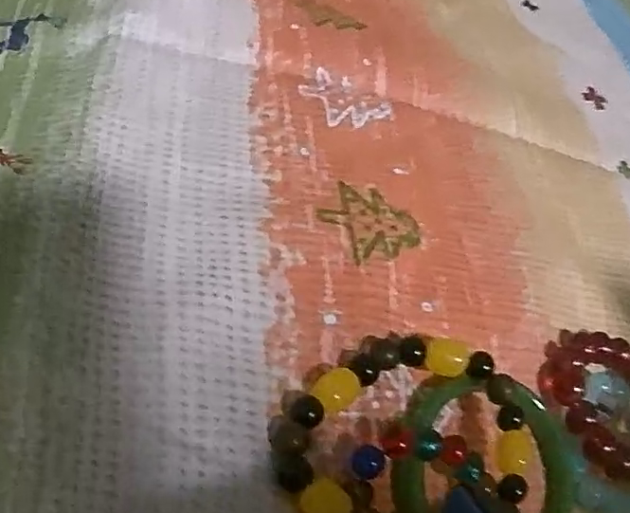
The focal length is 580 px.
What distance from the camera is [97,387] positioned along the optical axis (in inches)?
5.77

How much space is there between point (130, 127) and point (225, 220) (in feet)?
0.17

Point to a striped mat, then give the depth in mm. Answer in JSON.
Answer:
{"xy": [42, 269], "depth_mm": 159}

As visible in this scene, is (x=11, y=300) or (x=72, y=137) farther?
(x=72, y=137)

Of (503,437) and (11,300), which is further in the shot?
(503,437)

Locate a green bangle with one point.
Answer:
[554,449]

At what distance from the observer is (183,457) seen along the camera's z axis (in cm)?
14.5

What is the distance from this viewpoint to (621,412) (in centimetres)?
21.8

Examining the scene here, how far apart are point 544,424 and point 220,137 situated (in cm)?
15.9

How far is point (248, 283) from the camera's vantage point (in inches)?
7.18

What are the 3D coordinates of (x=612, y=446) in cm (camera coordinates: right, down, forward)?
(11.6, 6.6, 19.2)

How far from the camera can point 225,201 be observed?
0.20 metres

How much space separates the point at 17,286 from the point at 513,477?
16.0 cm

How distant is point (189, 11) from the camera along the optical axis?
9.94 inches

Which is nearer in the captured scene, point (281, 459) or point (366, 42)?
point (281, 459)

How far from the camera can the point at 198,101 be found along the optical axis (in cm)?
22.0

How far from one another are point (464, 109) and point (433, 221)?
0.09 metres

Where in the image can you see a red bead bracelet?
[572, 380]

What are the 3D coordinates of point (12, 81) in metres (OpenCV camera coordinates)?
(-0.112, -0.071, 0.196)

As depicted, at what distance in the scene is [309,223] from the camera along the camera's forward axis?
206mm
